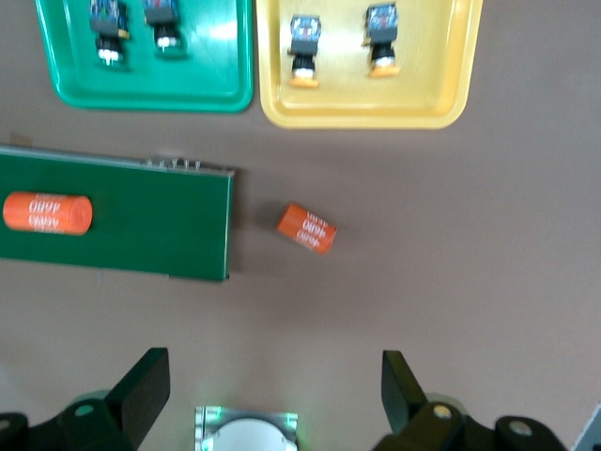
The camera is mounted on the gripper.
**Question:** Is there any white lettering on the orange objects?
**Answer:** Yes, the orange objects have white lettering on them.

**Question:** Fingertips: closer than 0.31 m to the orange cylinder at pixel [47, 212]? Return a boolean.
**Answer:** False

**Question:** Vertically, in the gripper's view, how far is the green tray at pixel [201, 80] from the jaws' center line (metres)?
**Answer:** Up: 0.22 m.

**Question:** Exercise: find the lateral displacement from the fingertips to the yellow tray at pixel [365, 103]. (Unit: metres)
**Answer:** Right: 0.10 m.

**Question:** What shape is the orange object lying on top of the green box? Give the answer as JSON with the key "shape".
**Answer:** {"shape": "cylinder"}

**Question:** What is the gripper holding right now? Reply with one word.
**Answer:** Nothing

